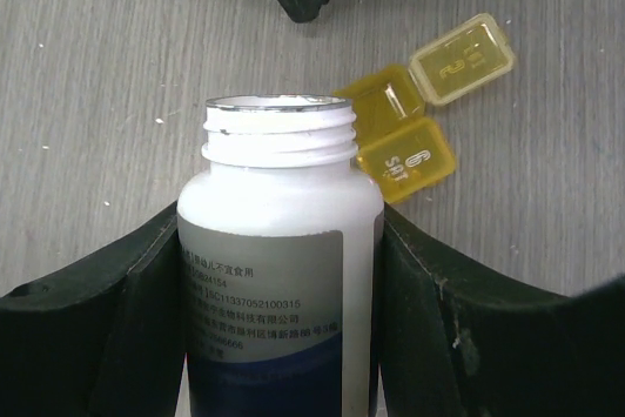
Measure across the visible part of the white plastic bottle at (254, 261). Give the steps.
True span ≈ 4.3 cm
Opposite edges: (183, 261), (376, 261)
Span in pixels = 376 − 183 = 193 px
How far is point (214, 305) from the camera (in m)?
0.098
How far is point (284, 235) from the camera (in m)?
0.091
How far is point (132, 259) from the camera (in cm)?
9.3
